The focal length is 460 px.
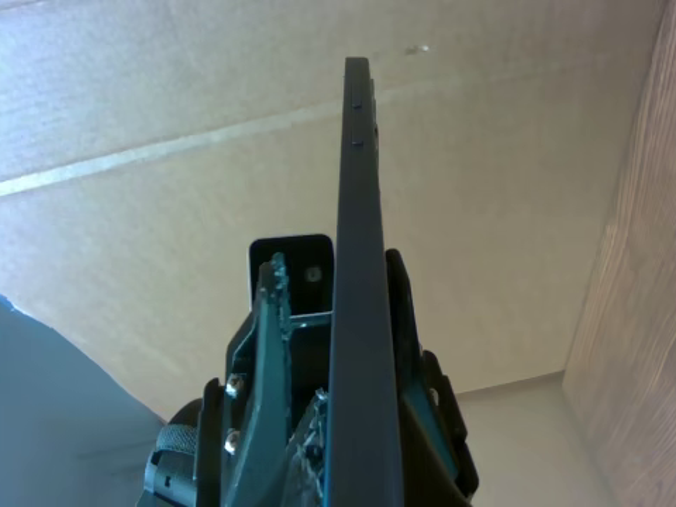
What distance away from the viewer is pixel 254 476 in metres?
0.130

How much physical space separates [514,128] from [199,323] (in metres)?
0.502

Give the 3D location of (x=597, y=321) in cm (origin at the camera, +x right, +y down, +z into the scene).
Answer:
(41.1, 10.8, 68.9)

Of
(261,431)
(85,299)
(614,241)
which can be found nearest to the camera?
(261,431)

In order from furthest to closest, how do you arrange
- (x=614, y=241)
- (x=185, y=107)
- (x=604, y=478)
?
(x=604, y=478) → (x=614, y=241) → (x=185, y=107)

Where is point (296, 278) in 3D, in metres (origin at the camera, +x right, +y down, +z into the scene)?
(-0.020, 0.012, 0.227)

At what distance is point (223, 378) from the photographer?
79.8 centimetres

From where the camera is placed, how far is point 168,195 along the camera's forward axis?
1.690 ft

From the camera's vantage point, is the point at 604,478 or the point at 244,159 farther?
the point at 604,478

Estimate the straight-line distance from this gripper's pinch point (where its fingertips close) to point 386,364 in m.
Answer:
0.030

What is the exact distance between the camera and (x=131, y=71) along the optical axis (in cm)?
41.5

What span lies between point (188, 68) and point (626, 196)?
50.4cm

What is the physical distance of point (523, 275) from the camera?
658mm

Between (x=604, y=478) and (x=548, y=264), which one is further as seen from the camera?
(x=604, y=478)

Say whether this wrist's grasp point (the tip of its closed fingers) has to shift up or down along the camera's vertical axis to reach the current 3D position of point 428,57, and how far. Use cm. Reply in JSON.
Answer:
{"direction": "up", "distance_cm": 21.5}

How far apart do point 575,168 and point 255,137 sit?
36.6 cm

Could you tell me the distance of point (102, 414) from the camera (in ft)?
7.612

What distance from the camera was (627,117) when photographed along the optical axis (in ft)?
1.546

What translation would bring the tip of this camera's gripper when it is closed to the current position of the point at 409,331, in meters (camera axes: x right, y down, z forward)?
(0.012, -0.013, 0.030)

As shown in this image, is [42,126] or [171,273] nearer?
[42,126]

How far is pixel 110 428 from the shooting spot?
2.416 m

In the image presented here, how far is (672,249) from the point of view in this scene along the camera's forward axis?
461mm

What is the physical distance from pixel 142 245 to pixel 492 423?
2.493ft

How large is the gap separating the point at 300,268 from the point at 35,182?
0.405 meters

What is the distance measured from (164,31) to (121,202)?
0.664ft

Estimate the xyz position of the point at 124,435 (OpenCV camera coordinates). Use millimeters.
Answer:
(-1145, 985, 2565)

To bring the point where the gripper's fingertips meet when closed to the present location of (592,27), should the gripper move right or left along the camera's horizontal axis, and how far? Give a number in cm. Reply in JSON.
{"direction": "right", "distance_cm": 22.6}
